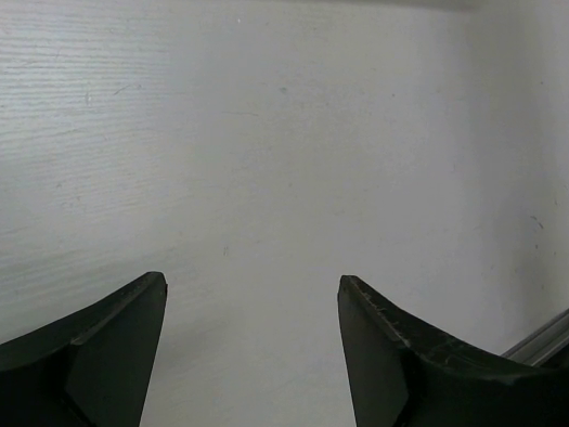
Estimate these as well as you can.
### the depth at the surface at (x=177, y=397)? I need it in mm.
About 259 mm.

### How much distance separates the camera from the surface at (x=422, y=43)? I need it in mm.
Around 391 mm.

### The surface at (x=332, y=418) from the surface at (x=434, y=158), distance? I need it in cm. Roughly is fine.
Close to 25 cm.

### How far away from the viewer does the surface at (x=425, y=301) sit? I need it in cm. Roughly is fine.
It's roughly 40 cm from the lens.

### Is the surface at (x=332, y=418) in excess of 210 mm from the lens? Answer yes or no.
yes

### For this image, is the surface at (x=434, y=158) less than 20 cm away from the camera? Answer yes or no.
no

